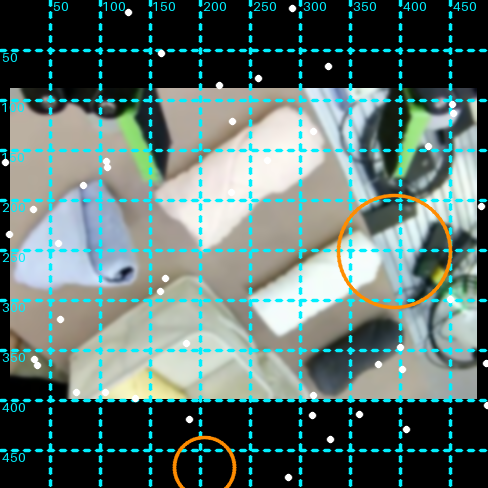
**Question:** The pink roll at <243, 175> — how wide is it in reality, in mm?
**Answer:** Something like 87 millimetres.

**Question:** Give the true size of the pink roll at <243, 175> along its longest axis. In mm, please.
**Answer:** It's 212 millimetres long.

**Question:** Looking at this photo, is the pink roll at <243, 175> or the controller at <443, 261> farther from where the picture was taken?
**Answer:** It's the controller.

